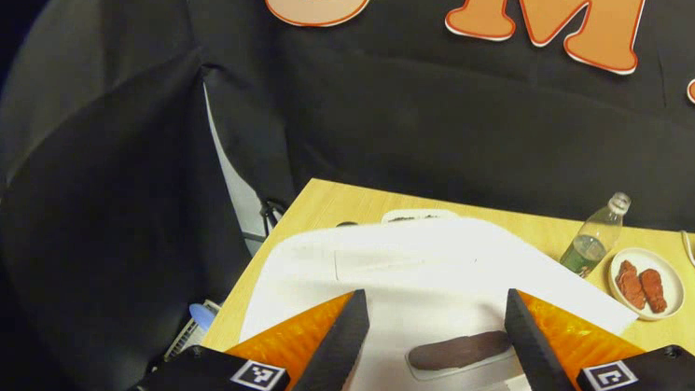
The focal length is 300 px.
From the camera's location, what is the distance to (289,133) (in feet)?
2.47

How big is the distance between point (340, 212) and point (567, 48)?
0.56 m

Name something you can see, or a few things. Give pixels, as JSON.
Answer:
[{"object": "white rice cooker", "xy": [433, 278]}]

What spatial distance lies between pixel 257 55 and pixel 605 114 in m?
0.76

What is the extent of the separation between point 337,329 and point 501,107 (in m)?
0.50

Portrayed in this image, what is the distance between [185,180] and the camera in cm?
75.3

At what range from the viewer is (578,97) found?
14.78 inches

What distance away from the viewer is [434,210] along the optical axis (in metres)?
0.58

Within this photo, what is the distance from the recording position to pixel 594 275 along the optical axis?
15.20 inches

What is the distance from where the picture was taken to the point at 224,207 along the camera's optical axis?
95.3cm

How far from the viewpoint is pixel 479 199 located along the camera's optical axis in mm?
616

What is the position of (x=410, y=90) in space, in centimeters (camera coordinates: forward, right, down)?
(50.9, 10.8, -22.1)

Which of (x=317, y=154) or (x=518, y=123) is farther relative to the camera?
(x=317, y=154)

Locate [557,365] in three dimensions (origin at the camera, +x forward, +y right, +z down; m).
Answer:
(0.066, 0.064, 0.069)

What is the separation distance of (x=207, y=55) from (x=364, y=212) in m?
0.60

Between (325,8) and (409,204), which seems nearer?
(325,8)

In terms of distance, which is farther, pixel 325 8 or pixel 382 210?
pixel 382 210

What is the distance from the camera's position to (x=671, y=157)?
1.103 feet
